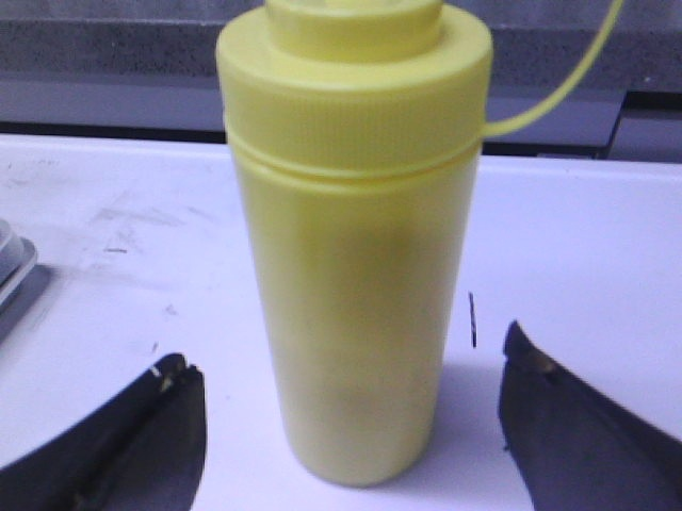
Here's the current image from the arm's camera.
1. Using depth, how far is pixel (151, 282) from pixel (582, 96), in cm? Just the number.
30.2
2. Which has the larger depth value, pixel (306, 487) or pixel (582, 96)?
pixel (582, 96)
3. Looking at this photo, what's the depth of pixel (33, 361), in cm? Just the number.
25.2
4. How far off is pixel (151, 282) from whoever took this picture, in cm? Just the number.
29.2
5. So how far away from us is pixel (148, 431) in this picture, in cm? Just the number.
8.8
